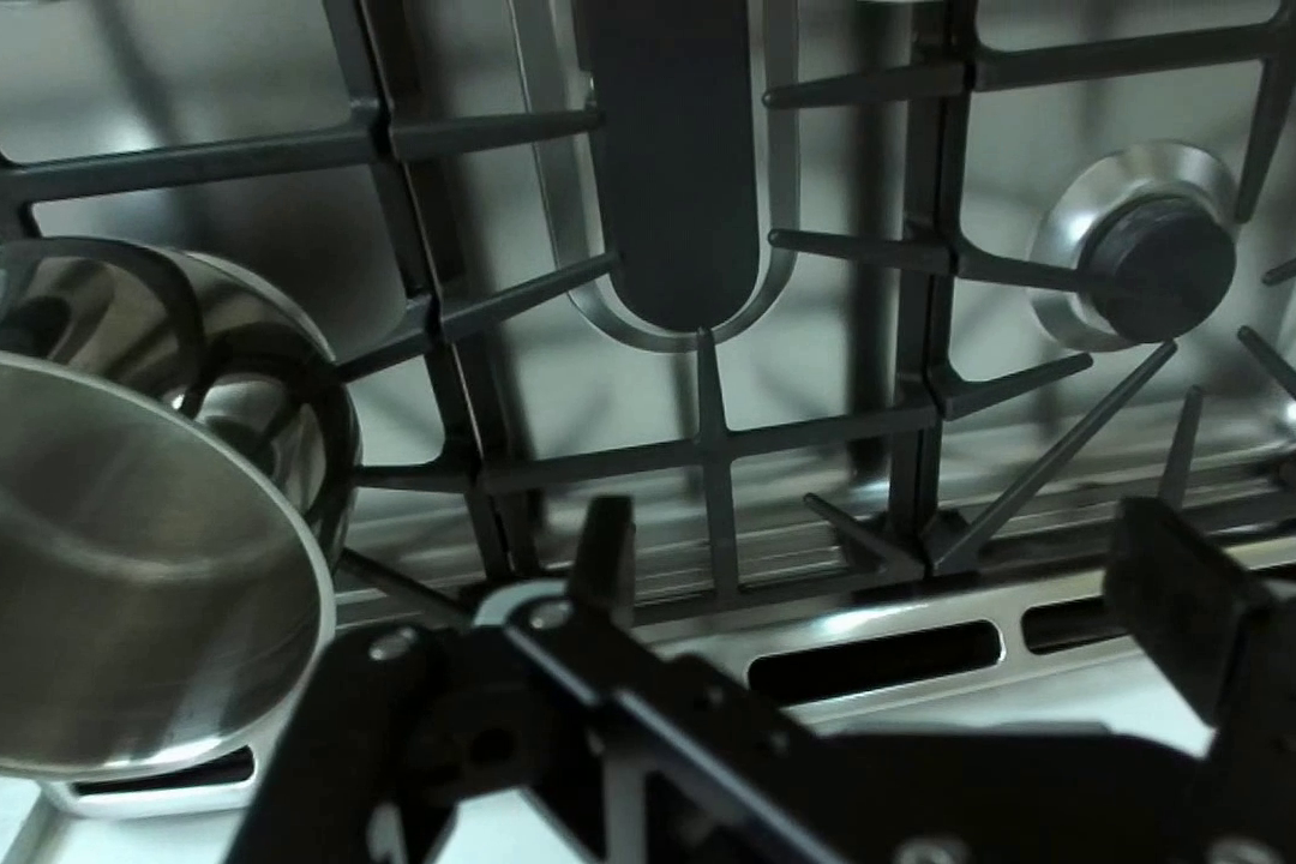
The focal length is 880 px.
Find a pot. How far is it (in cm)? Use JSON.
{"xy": [124, 588], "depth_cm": 36.1}
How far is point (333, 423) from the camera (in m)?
0.324
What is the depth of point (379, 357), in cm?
34.9
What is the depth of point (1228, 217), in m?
0.439
